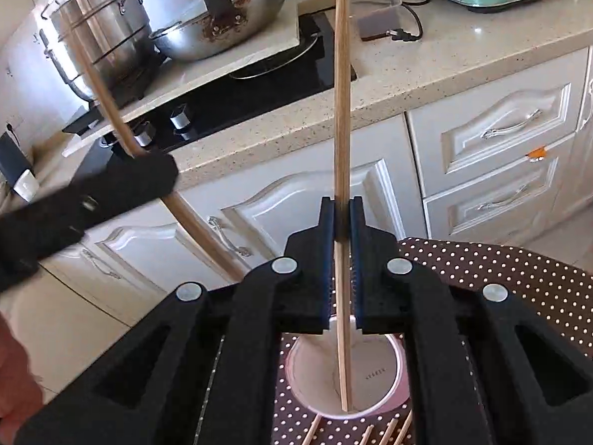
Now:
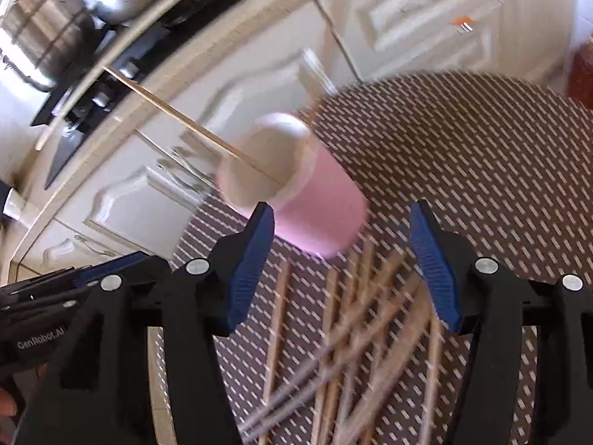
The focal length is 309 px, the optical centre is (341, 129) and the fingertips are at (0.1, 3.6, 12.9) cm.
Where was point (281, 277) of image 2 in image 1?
[310, 429]
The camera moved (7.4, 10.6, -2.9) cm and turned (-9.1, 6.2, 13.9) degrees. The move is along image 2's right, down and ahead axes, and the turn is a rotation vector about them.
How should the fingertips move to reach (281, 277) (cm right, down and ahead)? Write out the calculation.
Match in image 1: (310, 429)
Lens distortion: too large to triangulate
Depth by eye ≈ 27.4 cm
Right of the camera ≈ -5.9 cm
Down from the camera ≈ 14.6 cm
Offset = (right, down, depth) - fingertips = (-5.9, 14.6, 27.4) - (0.1, 3.6, 12.9) = (-6.0, 11.0, 14.5) cm
Would closing now pinch that exact spot? no
